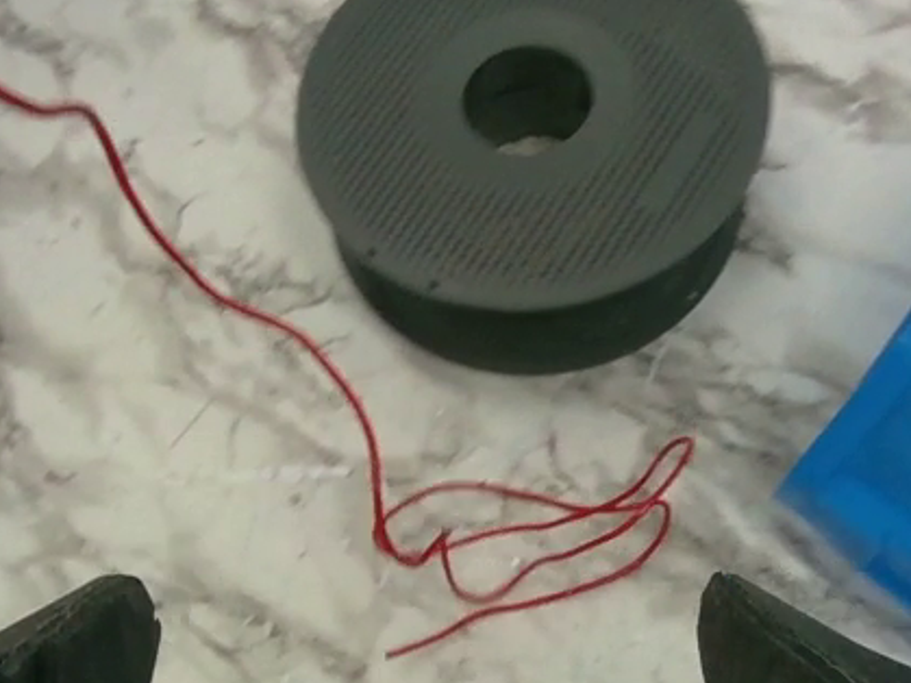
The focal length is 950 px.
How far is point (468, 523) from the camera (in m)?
0.409
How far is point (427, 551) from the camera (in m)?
0.408
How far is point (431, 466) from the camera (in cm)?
41.9
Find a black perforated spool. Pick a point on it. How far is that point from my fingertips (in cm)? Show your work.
Where the fingertips would meet: at (422, 595), depth ≈ 14.9 cm
Black perforated spool: at (535, 94), depth ≈ 42.6 cm
Ahead = object depth − fingertip depth = 42.6 − 14.9 = 27.7 cm
Right of the fingertips ≈ 4.2 cm
Down from the fingertips ≈ -19.1 cm
Distance = √(ahead² + right² + down²) = √(27.7² + 4.2² + (-19.1)²) = 33.9 cm
